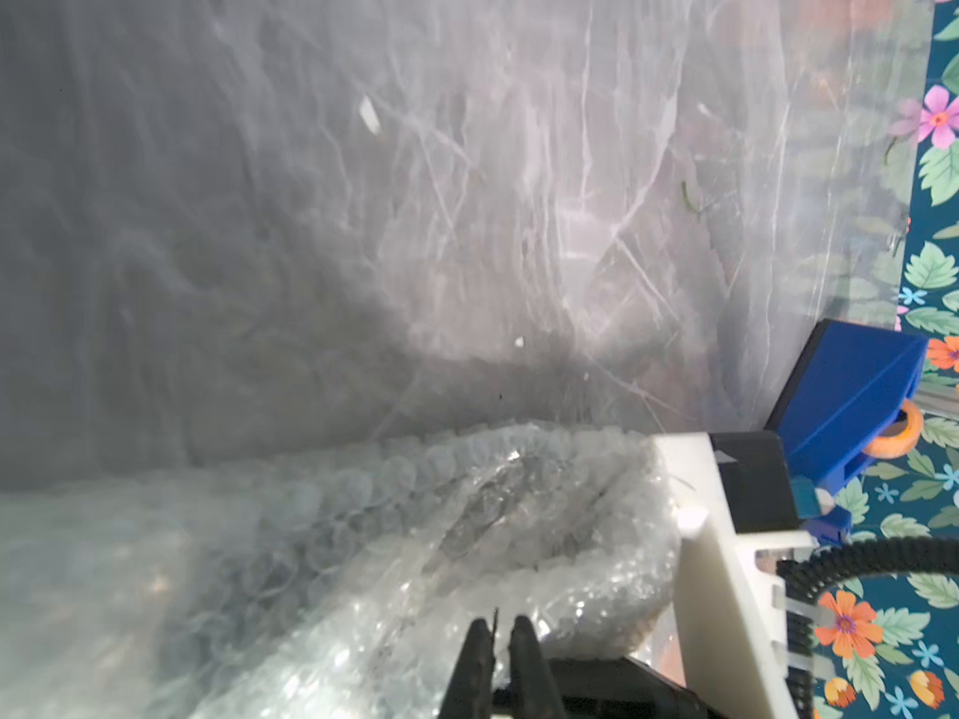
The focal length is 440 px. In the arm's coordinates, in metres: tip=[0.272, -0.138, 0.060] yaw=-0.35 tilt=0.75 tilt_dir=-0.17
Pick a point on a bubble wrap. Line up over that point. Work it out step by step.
Bubble wrap: pixel (215, 621)
Where the gripper would land: (441, 561)
Error right in the image ≈ -0.048 m
Error up in the image ≈ 0.005 m, ignoring height (the point only appears below the landing spot because of the viewpoint)
Image right, in the arm's axes = (cos(yaw), sin(yaw)) = (cos(-0.35), sin(-0.35)) = (0.939, -0.343)
Image up, in the arm's axes = (-sin(yaw), cos(yaw)) = (0.343, 0.939)
Move = error right · image right + error up · image up = -0.048 · (0.939, -0.343) + 0.005 · (0.343, 0.939) = (-0.043, 0.021) m
Goal = tip + move = (0.272, -0.138) + (-0.043, 0.021) = (0.229, -0.117) m
Length of the move = √((-0.043)² + 0.021²) = 0.048 m
Lined up before the move (within 0.02 m)? 0.048 ≥ 0.02, so no
